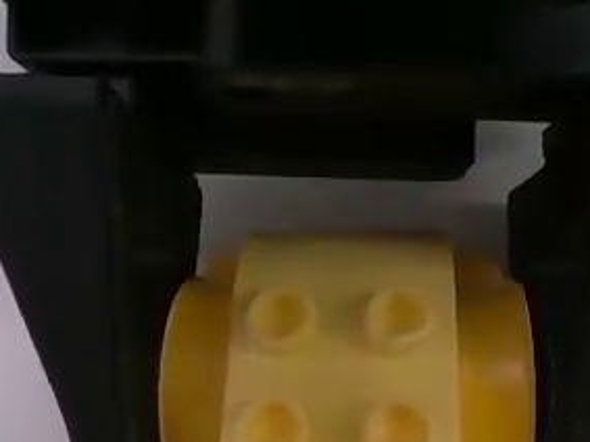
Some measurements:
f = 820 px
The distance between the lens and the surface at (x=376, y=257) is 12 centimeters.
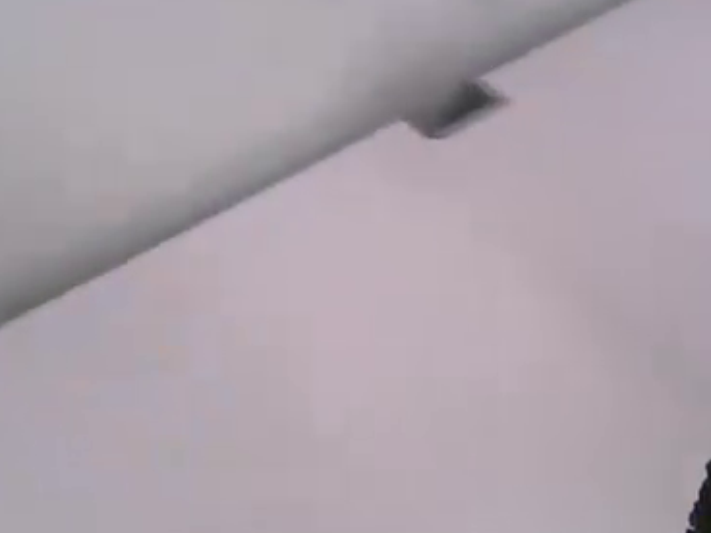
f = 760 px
The distance between the lens and the surface at (x=369, y=165) is 46 centimeters.
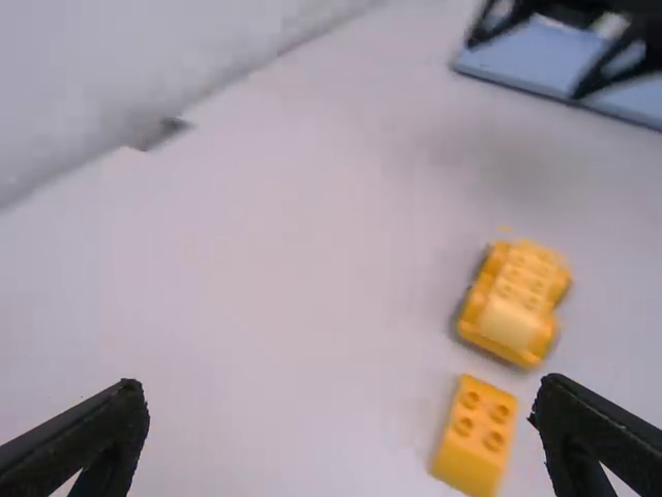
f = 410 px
The distance between the lens and the surface at (x=314, y=348) is 26 centimeters.
